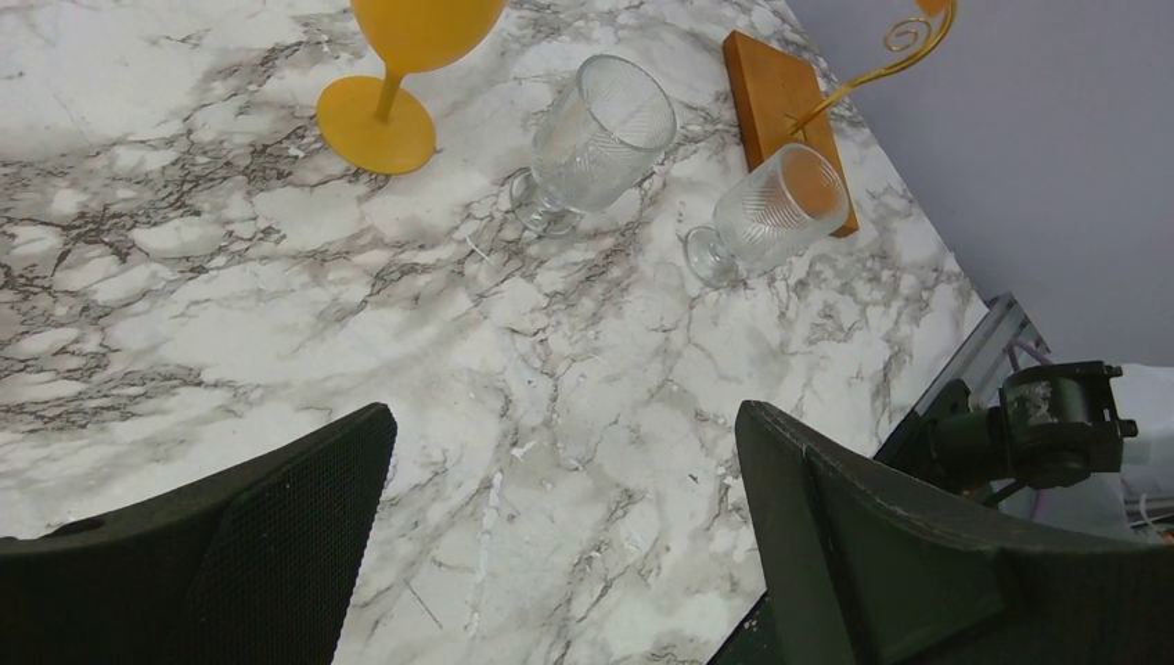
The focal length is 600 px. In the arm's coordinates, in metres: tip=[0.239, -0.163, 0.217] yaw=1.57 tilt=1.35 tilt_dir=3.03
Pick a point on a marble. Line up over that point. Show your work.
Marble: pixel (251, 287)
Spot straight below the gripper: (392, 526)
Error right in the picture ≈ -0.092 m
Error up in the picture ≈ 0.116 m
Picture right, in the arm's axes = (cos(yaw), sin(yaw)) = (cos(1.57), sin(1.57)) = (0.001, 1.000)
Picture up, in the arm's axes = (-sin(yaw), cos(yaw)) = (-1.000, 0.001)
Move = error right × picture right + error up × picture up = -0.092 × (0.001, 1.000) + 0.116 × (-1.000, 0.001) = (-0.116, -0.092) m
New position = tip + move = (0.239, -0.163) + (-0.116, -0.092) = (0.123, -0.255) m
Length of the move = √((-0.116)² + (-0.092)²) = 0.148 m
Lined up before moving (within 0.02 m)? 0.148 ≥ 0.02, so no
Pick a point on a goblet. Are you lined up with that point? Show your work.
Goblet: pixel (421, 33)
Spot straight below the gripper: (392, 526)
Error right in the picture ≈ -0.042 m (as if seen from straight overhead; perspective puts the point's pixel right of the landing spot)
Error up in the picture ≈ 0.208 m
Picture right, in the arm's axes = (cos(yaw), sin(yaw)) = (cos(1.57), sin(1.57)) = (0.001, 1.000)
Picture up, in the arm's axes = (-sin(yaw), cos(yaw)) = (-1.000, 0.001)
Move = error right × picture right + error up × picture up = -0.042 × (0.001, 1.000) + 0.208 × (-1.000, 0.001) = (-0.208, -0.042) m
New position = tip + move = (0.239, -0.163) + (-0.208, -0.042) = (0.031, -0.205) m
Length of the move = √((-0.208)² + (-0.042)²) = 0.212 m
Lined up (within 0.02 m)? 0.212 ≥ 0.02, so no
